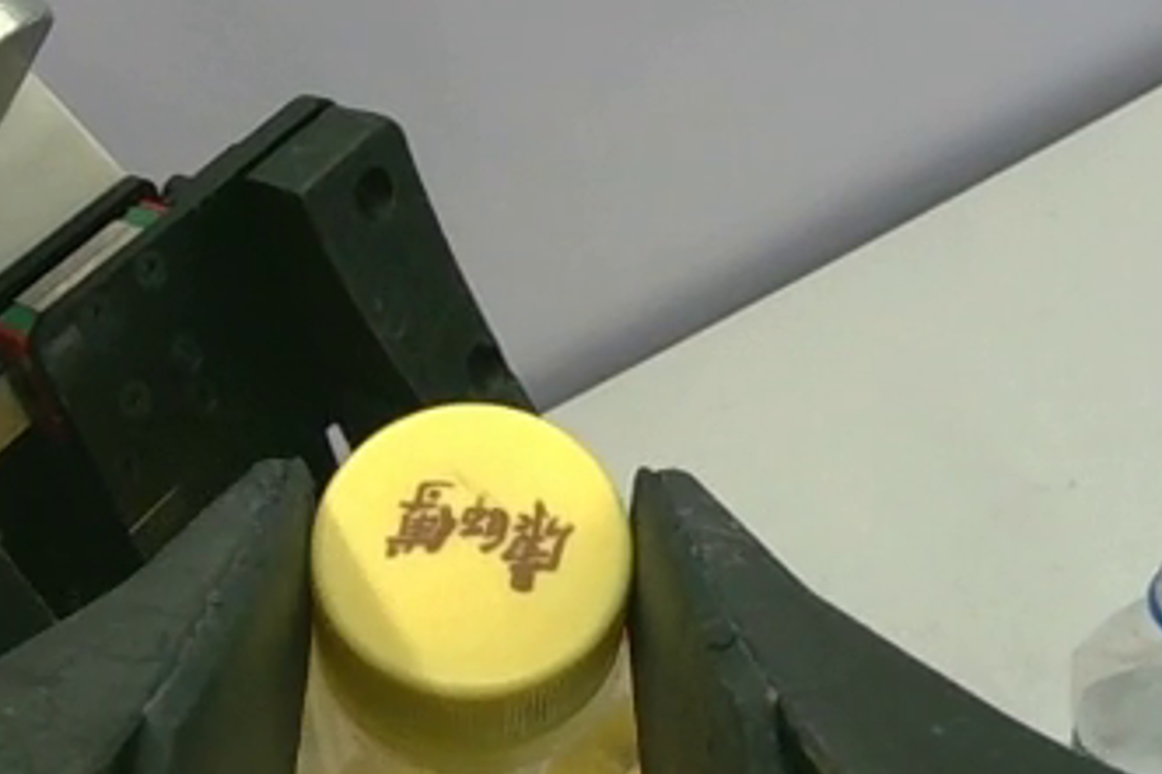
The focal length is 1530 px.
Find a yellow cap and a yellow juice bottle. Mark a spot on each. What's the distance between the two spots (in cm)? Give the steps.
Yellow cap: pixel (470, 527), depth ≈ 13.4 cm
Yellow juice bottle: pixel (470, 772), depth ≈ 13.9 cm
Difference in the image plane ≈ 2.3 cm
Depth difference = 13.9 − 13.4 = 0.5 cm
Distance = √(difference in the image plane² + depth difference²) = √(2.3² + 0.5²) = 2.4 cm
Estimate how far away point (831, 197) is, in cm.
85.2
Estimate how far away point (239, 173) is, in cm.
21.3
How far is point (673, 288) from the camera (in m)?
0.84
